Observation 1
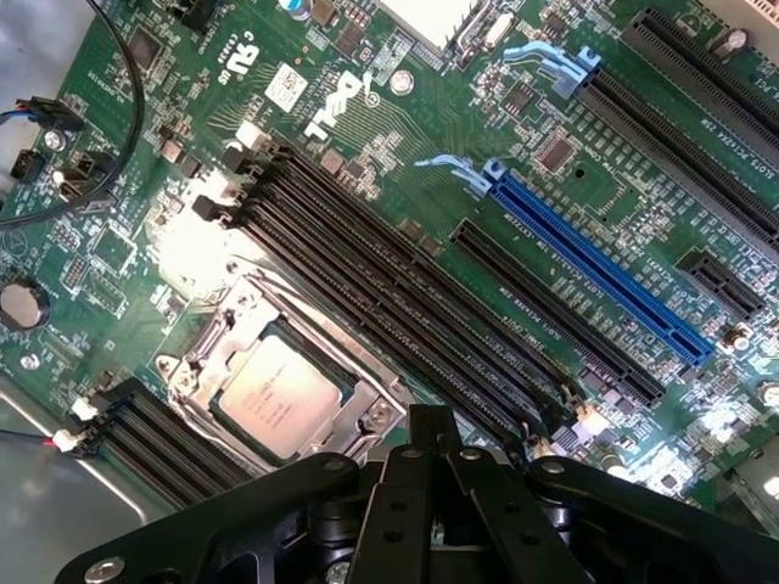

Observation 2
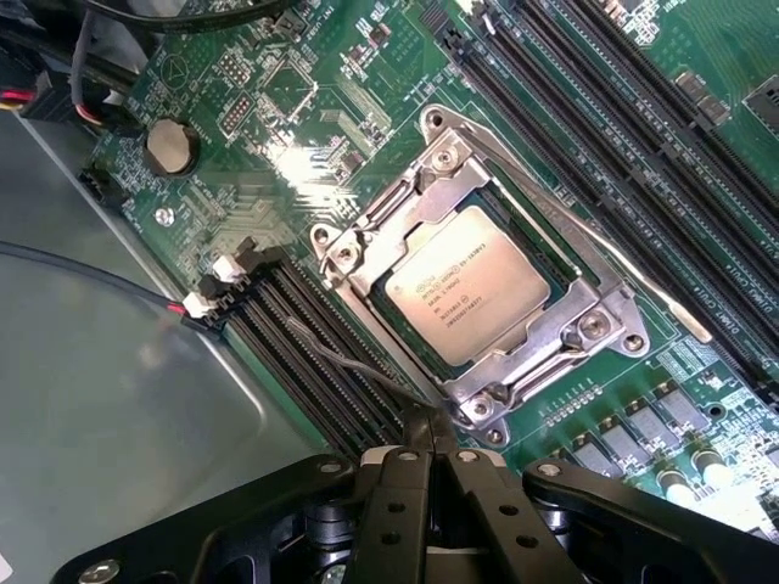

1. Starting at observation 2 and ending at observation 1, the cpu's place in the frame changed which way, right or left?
Left
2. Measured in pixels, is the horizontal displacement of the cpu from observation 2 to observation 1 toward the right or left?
Left
